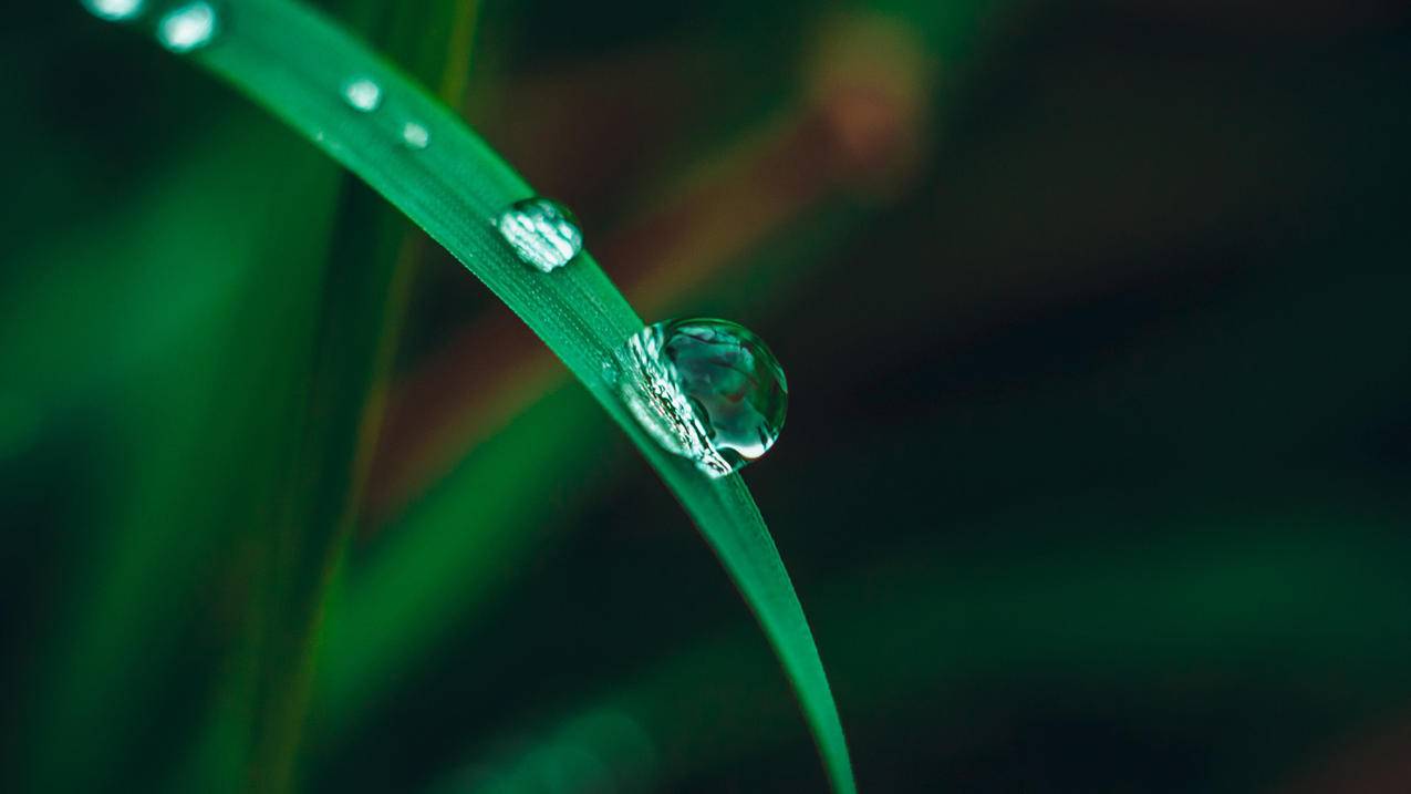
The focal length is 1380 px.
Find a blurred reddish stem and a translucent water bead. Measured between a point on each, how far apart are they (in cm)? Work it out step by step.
Blurred reddish stem: at (665, 251), depth ≈ 4.7 cm
Translucent water bead: at (704, 390), depth ≈ 2.7 cm
Difference in the image plane ≈ 0.5 cm
Depth difference = 4.7 − 2.7 = 2.0 cm
Total distance = √(difference in the image plane² + depth difference²) = √(0.5² + 2.0²) = 2.1 cm
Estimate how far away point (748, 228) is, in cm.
4.7
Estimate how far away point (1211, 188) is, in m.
0.053
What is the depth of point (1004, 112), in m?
0.054
